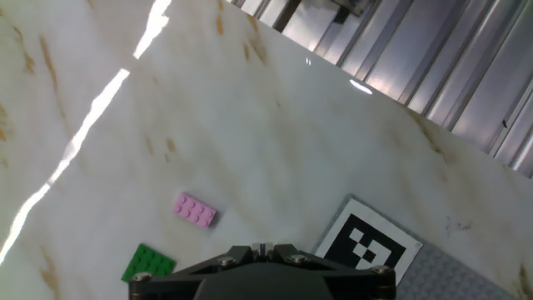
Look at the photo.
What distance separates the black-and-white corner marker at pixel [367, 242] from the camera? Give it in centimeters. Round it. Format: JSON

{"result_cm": 30}

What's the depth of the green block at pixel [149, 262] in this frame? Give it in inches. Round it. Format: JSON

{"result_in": 12}

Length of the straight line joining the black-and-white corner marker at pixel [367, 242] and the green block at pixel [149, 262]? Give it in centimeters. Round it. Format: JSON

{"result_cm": 17}

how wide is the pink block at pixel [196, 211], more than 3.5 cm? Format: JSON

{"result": false}

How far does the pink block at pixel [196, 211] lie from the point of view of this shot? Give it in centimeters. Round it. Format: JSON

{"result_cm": 29}

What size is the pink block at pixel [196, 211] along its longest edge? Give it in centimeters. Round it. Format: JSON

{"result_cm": 3}

